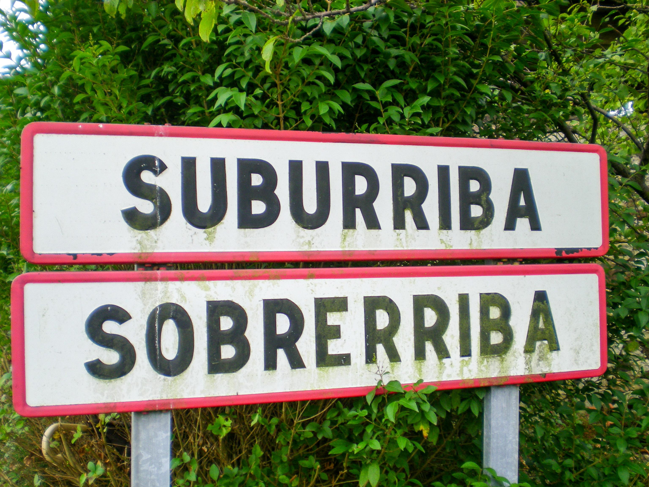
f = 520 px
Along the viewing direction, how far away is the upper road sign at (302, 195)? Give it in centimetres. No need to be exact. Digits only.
114

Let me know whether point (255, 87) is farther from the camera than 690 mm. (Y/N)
Y.

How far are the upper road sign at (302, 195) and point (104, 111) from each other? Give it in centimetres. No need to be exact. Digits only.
58

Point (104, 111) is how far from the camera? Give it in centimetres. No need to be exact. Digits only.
131

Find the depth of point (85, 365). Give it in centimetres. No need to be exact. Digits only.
102

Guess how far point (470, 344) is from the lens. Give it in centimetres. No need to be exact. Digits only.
120

